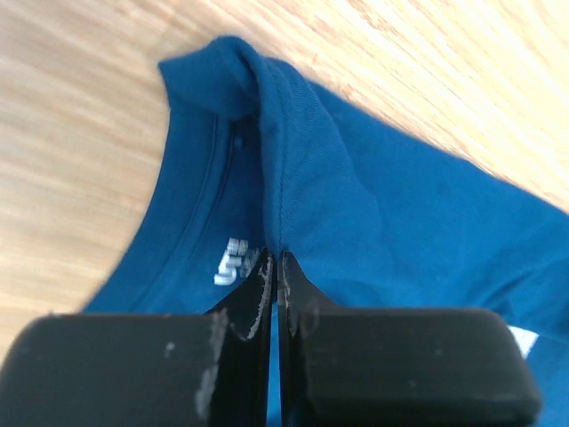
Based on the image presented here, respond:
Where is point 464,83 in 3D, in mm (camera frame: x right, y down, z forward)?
(97, -72, 188)

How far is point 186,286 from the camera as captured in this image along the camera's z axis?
163 millimetres

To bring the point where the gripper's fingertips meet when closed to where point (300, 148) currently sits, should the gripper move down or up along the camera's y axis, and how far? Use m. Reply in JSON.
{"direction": "up", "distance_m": 0.048}

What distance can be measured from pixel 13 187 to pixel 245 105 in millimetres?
92

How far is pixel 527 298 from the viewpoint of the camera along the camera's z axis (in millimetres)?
280

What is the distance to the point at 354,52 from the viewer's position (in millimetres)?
159

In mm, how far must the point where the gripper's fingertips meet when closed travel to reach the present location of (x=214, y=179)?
44

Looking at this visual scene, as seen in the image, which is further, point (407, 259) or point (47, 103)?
point (407, 259)

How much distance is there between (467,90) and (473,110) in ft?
0.044

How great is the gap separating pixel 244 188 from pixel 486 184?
0.156 meters

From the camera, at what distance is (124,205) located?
0.471 feet

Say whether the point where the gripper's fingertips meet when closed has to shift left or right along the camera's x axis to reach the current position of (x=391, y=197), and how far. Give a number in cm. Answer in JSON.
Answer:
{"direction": "right", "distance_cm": 6.3}

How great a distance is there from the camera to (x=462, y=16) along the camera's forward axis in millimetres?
174

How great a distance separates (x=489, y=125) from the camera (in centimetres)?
20.6

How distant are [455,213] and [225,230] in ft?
0.474

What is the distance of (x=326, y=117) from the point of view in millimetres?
158

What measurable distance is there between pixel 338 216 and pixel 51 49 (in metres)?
0.135

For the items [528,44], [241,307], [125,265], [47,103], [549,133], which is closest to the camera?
[241,307]

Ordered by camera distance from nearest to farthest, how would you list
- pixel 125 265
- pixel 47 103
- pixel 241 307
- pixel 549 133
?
1. pixel 241 307
2. pixel 47 103
3. pixel 125 265
4. pixel 549 133

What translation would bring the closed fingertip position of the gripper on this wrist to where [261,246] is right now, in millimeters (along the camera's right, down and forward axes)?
(-8, -3, 22)

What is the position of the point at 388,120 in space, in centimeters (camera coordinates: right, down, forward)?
(5.3, -4.9, 17.8)

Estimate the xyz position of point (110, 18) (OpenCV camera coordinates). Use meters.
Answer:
(-0.061, -0.069, 0.121)

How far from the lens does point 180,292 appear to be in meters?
0.163

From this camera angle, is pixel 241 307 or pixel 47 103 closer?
pixel 241 307

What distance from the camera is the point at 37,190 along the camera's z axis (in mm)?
130

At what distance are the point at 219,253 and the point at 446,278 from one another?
15.6 cm

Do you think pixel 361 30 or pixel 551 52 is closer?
pixel 361 30
